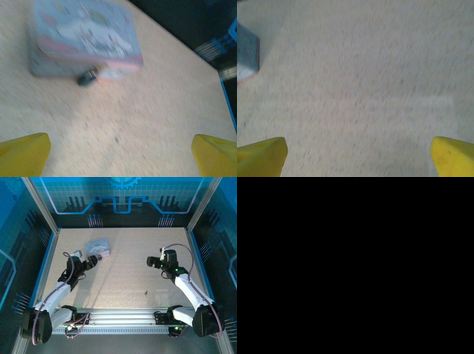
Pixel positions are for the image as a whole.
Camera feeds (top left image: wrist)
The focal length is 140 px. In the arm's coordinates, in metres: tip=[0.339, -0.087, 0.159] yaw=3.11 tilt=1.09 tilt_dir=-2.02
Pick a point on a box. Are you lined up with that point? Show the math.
Box: pixel (81, 33)
Where the gripper would land if it went straight down: (55, 150)
Error right in the image ≈ -0.018 m (measured in the arm's xy plane; from this camera angle, the point appears right of the landing spot)
Error up in the image ≈ 0.144 m
Image right, in the arm's axes = (cos(yaw), sin(yaw)) = (cos(3.11), sin(3.11)) = (-1.000, 0.032)
Image up, in the arm's axes = (-sin(yaw), cos(yaw)) = (-0.032, -1.000)
Move = error right × image right + error up × image up = -0.018 × (-1.000, 0.032) + 0.144 × (-0.032, -1.000) = (0.013, -0.145) m
Target = tip + move = (0.339, -0.087) + (0.013, -0.145) = (0.352, -0.232) m
Distance to move = √(0.013² + (-0.145)²) = 0.146 m
Lined up (within 0.02 m)? 0.146 ≥ 0.02, so no
